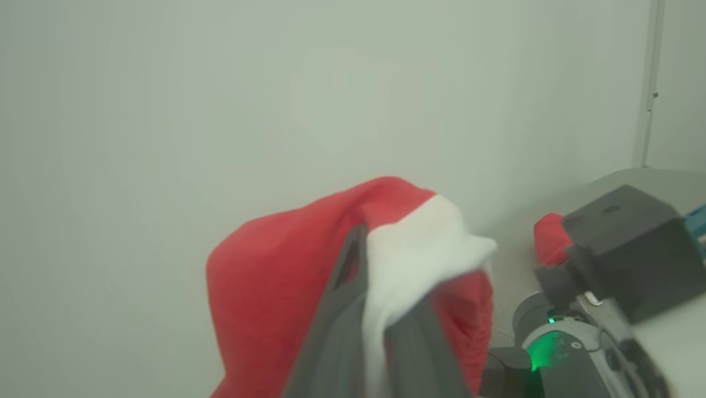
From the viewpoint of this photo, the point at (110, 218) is 492 millimeters away.
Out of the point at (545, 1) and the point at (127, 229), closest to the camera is the point at (127, 229).
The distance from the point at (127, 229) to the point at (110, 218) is 25 millimeters.
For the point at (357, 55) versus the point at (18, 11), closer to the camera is the point at (18, 11).
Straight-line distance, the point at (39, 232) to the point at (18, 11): 256 millimeters.
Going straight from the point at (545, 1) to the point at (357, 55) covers 617 millimeters.
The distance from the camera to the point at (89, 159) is 465 millimeters.
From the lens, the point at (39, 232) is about 452 millimeters away.
